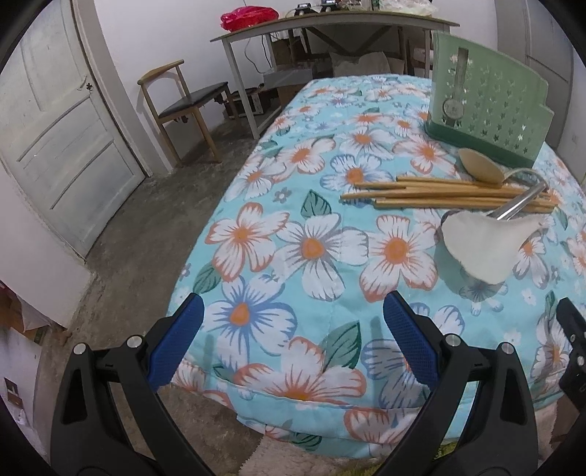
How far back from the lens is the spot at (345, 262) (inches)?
5.9 inches
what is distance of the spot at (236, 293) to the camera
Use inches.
6.1 inches
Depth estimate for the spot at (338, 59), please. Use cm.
116.0 centimetres
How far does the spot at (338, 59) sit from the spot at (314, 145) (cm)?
144.4 centimetres
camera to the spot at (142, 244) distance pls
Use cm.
95.3 centimetres
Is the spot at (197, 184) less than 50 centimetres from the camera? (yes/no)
No
